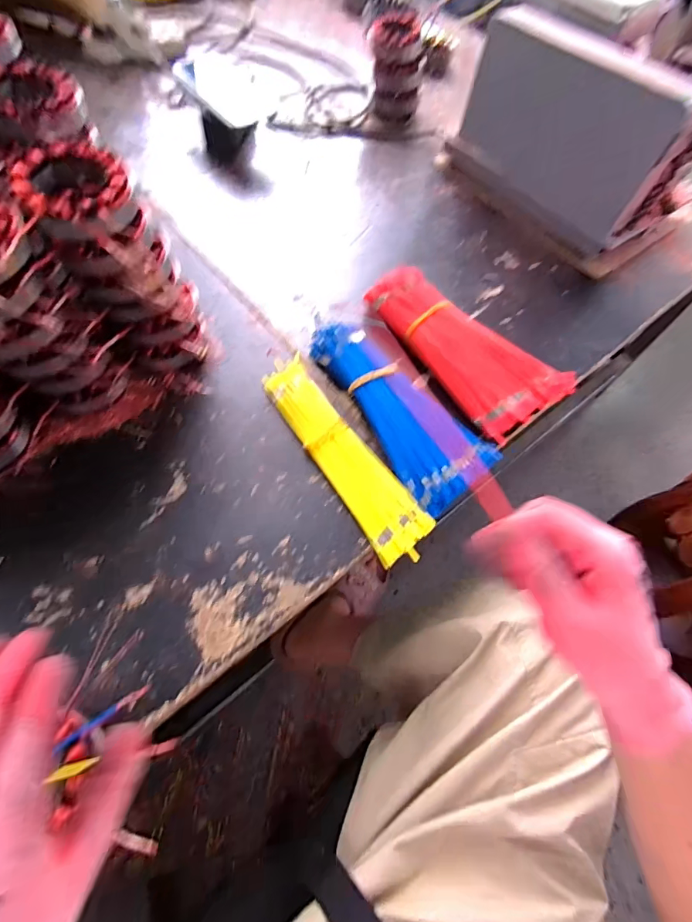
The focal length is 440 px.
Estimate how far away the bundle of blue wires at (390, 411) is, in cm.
47.5
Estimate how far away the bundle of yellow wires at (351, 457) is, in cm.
45.3
